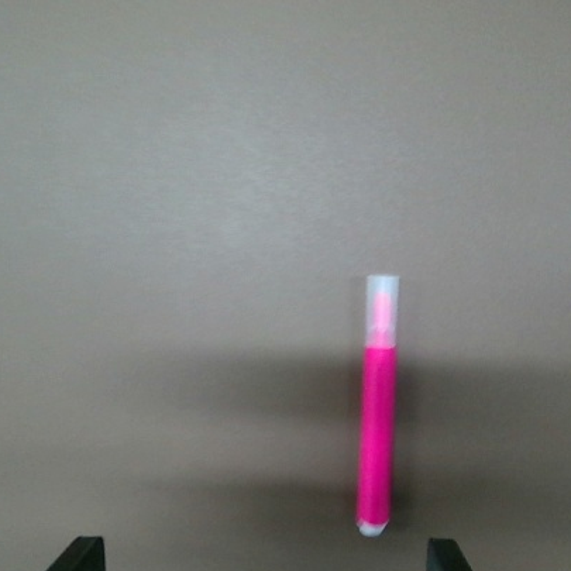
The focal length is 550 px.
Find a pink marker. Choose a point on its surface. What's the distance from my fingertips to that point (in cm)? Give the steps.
Where the fingertips would meet: pixel (267, 551), depth: about 16.4 cm
Pink marker: pixel (379, 355), depth: about 27.3 cm
Forward = object depth - fingertip depth = 27.3 - 16.4 = 10.9 cm
Right of the fingertips: about 4.9 cm
Down from the fingertips: about -5.7 cm
Straight-line distance = sqrt(forward^2 + right^2 + down^2) = sqrt(10.9^2 + 4.9^2 + (-5.7)^2) = 13.2 cm
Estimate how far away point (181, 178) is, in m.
0.271
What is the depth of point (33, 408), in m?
0.287
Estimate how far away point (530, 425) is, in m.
0.283
